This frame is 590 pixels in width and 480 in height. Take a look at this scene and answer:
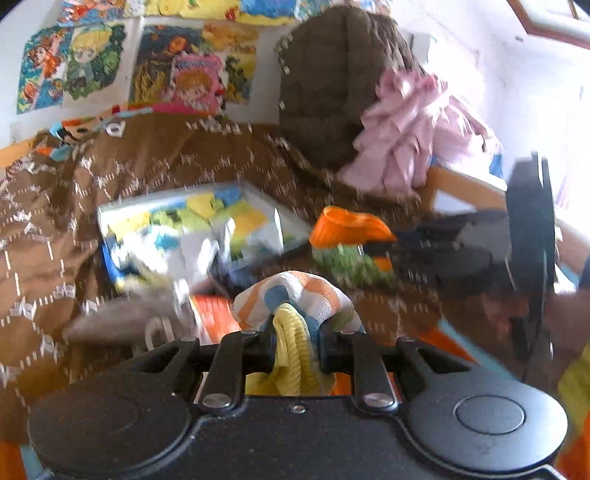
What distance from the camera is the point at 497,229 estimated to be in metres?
0.181

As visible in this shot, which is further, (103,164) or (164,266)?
(103,164)

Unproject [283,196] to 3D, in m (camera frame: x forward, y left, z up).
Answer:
(0.655, 0.036, 0.140)

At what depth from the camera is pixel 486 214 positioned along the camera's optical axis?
213 mm

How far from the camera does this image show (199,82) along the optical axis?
3.050ft

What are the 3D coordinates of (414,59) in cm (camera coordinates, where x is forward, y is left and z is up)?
(84.4, -47.4, 79.9)

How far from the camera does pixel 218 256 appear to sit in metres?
0.398

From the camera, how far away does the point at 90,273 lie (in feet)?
0.975

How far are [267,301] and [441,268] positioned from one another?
0.123 metres

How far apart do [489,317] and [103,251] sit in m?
0.453

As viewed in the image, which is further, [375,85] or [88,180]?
[375,85]

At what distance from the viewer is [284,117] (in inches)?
35.88

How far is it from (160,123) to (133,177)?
8.72 inches

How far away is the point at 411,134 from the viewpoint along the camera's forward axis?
604 mm

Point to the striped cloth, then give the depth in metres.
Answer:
[295,295], 0.138 metres

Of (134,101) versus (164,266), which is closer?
(164,266)

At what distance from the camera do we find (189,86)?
92.0cm

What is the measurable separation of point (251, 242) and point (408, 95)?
601 millimetres
